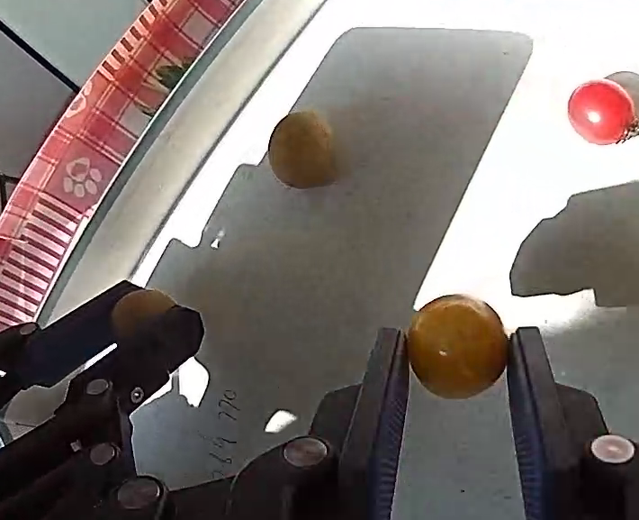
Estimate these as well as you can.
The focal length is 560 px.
Estimate how far from the lens the surface at (x=199, y=290) is. In centimeters, please.
21.6 centimetres
Tell me how far into the scene the yellow-orange fruit at (x=457, y=345) sits, measured from the camera. In centimeters, please.
10.6 centimetres
how far away is the yellow-orange fruit at (x=457, y=345) from the surface at (x=159, y=332)
In centimeters, please.
10.4 centimetres
Depth ordering question: the surface at (x=449, y=369) in front of the surface at (x=175, y=356) relative to the camera?
yes
What's the 3D distance the surface at (x=229, y=91) to the surface at (x=217, y=232)? In centimeters, please.
6.4 centimetres
